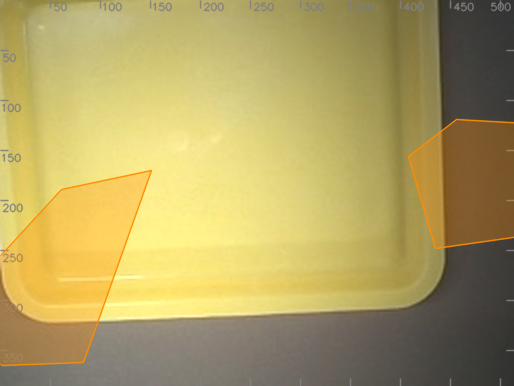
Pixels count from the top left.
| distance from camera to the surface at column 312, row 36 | 568 millimeters |
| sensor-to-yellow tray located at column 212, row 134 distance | 584 millimeters |
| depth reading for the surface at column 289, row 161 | 586 millimeters |
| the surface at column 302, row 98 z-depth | 577 millimeters |
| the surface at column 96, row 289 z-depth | 604 millimeters |
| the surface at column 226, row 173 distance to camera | 589 millimeters |
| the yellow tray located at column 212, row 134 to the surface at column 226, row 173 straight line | 32 millimeters |
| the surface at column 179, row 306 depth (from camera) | 586 millimeters |
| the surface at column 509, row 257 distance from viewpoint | 592 millimeters |
